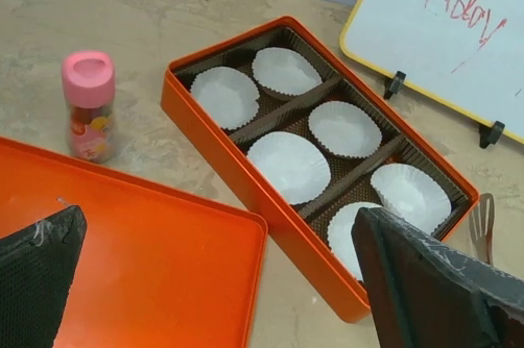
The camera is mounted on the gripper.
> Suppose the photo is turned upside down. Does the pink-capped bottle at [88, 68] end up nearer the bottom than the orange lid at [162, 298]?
yes
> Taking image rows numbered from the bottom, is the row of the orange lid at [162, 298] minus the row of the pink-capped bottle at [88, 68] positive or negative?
negative
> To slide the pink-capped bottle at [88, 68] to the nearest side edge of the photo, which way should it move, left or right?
left
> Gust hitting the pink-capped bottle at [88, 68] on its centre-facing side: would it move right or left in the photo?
left
